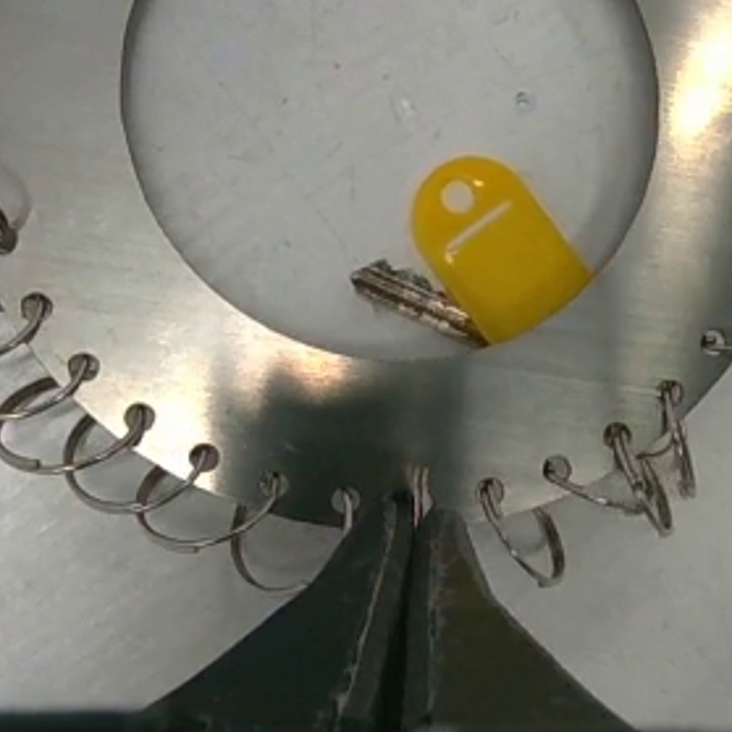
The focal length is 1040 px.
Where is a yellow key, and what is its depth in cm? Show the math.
Position in the image: (489, 240)
Opposite edges: (436, 169), (547, 319)
Size in the image = √((547 − 436)² + (319 − 169)²) = 187 px
True size ≈ 3.1 cm
Depth = focal length × true size / size in the image = 1040 × 3.1 / 187 = 17.2 cm
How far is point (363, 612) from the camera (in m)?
0.10
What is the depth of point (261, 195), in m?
0.17
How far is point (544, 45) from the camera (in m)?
0.18
